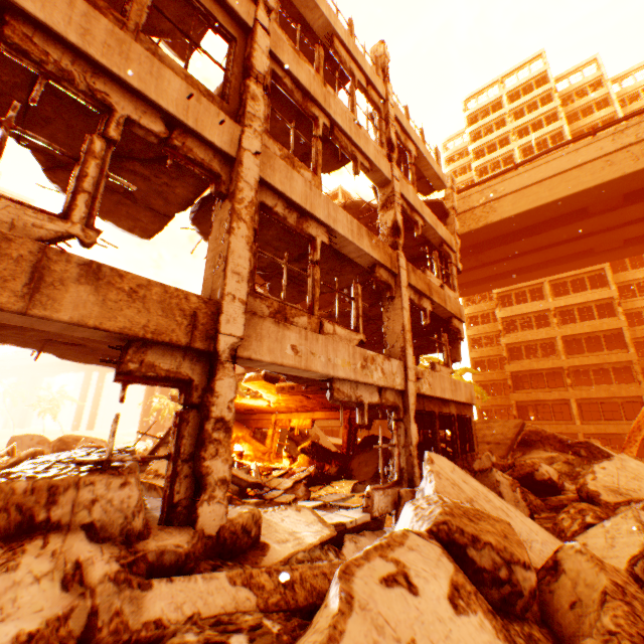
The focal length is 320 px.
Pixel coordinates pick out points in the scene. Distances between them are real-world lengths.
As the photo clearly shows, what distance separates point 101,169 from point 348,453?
12984 mm

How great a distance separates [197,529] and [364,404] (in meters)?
3.74

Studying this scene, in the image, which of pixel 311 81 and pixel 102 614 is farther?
pixel 311 81

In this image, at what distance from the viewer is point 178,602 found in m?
2.63

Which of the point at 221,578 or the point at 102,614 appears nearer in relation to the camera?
the point at 102,614

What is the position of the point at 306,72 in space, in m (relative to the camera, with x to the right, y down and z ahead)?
(-0.34, -5.43, 7.02)

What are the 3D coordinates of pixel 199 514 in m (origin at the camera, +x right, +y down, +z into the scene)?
(-1.29, 2.04, 3.41)

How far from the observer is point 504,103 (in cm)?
4181

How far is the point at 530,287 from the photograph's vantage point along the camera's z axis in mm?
34688

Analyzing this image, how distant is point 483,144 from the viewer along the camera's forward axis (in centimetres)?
4247

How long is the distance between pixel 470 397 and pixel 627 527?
6077 mm

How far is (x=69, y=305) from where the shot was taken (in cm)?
298

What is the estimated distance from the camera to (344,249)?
7.30 m

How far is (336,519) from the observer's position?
5434 millimetres

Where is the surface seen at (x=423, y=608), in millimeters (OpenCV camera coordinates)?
(834, 2360, 2654)

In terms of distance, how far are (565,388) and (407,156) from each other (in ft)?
97.4

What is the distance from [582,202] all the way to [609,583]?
23.1 m

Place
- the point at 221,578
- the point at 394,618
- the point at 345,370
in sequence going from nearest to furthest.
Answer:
the point at 394,618, the point at 221,578, the point at 345,370

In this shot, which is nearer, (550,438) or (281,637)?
(281,637)

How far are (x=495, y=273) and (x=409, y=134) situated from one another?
2085 centimetres

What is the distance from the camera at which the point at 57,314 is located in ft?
9.50

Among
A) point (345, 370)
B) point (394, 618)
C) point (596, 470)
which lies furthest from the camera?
point (596, 470)

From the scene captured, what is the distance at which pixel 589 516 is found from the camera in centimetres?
560
